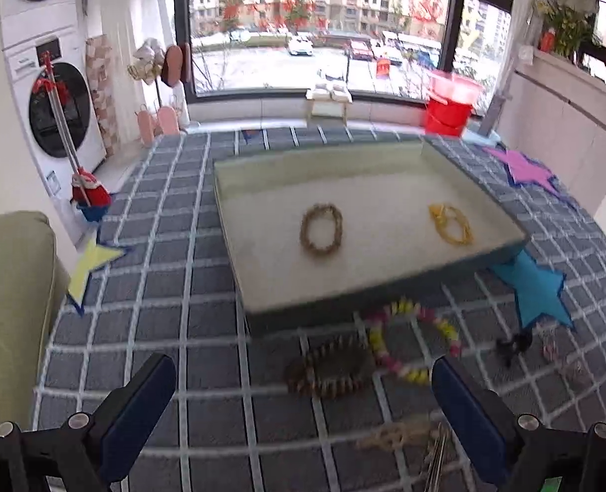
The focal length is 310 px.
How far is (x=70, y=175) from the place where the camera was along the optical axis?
3.899 ft

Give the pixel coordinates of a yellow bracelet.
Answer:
(450, 224)

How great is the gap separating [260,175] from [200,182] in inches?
2.90

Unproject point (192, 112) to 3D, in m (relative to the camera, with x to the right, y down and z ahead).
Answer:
(-0.749, -0.928, 1.871)

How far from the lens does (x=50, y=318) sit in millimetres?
356

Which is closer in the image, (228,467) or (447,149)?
(228,467)

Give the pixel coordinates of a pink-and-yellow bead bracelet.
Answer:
[409,341]

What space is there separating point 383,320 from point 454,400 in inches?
5.41

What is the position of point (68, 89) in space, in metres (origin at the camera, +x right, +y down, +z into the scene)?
(-1.178, -0.821, 1.063)

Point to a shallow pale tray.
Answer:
(250,286)

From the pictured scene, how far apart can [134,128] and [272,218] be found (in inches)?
71.67

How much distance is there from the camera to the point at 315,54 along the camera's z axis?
174.2 cm

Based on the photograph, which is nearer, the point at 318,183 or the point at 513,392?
the point at 513,392

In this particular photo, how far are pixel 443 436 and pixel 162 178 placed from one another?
394 millimetres

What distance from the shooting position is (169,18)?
135.0 cm

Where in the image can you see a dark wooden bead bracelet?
(332,370)

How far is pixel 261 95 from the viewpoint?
72.99 inches

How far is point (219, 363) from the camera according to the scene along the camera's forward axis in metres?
0.191

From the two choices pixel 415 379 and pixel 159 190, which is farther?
pixel 159 190

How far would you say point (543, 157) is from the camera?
4.739ft

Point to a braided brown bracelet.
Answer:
(322, 230)

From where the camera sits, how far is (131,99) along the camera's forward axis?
4.900ft
